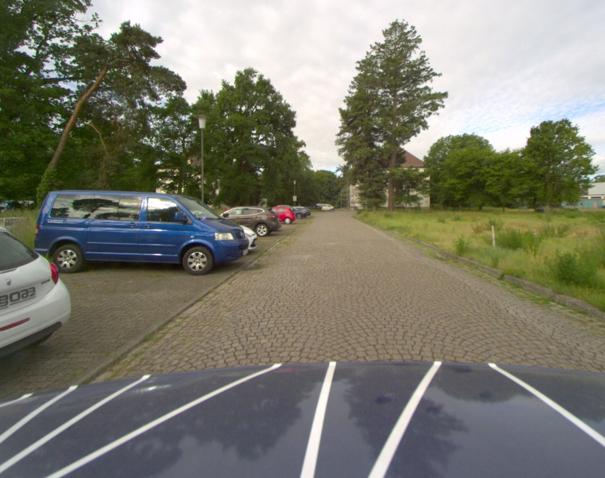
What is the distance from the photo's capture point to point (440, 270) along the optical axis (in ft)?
25.7

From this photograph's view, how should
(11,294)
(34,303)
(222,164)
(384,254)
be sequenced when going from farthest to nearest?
1. (222,164)
2. (384,254)
3. (34,303)
4. (11,294)

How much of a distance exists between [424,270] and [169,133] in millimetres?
44403

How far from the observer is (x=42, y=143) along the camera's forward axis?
98.8ft

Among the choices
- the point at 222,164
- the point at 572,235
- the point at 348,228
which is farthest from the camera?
the point at 222,164

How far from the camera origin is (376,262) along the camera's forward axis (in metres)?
8.90

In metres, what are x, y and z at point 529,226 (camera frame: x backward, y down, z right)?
(-18.79, -0.73, 14.82)

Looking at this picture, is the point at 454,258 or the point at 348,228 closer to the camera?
the point at 454,258

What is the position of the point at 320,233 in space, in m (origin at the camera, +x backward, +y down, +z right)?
(-18.02, -0.35, 1.17)

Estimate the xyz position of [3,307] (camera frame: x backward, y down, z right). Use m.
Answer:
(-3.17, 0.59, -2.65)

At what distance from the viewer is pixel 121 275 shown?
836 centimetres

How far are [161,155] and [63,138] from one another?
1236 cm

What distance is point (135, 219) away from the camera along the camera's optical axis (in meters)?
7.49

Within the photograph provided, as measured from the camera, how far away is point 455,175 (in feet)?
167

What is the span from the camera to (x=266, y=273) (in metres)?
8.32

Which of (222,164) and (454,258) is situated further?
(222,164)

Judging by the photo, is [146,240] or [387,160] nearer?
[146,240]

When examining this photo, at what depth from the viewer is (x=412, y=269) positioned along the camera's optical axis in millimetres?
7930

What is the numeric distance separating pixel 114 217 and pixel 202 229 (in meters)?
2.09

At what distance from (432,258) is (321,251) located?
3.87 metres

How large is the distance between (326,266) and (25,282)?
623 cm

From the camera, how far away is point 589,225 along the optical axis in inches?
718

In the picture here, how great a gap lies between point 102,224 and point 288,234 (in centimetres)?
1144
